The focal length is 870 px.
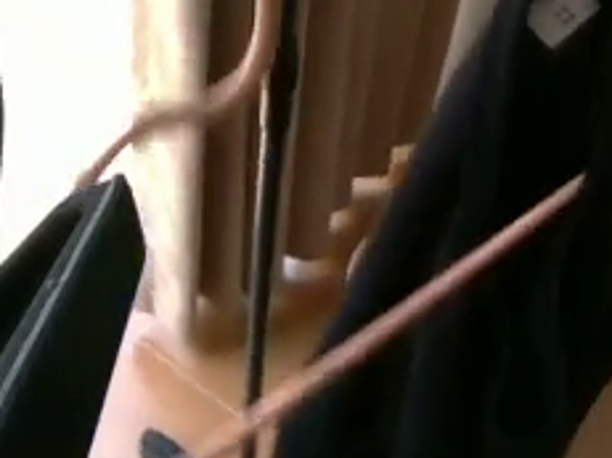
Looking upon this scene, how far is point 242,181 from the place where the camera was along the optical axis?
1.308m

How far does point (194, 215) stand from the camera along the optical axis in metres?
1.305

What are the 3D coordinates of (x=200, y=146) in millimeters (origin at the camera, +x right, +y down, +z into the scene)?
(-144, -115, 1224)

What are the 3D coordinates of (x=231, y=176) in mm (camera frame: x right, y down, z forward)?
(-107, -80, 1308)

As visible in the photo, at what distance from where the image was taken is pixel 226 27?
1138mm

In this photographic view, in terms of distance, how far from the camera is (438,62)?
175.1 cm

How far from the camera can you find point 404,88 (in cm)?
168.0

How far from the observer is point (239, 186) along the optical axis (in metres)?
1.323

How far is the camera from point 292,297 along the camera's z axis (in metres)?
1.638

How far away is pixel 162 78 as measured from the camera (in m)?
1.187

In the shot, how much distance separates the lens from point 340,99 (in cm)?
135.3

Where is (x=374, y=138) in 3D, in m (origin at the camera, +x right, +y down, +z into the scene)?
(0.140, -0.180, 1.707)
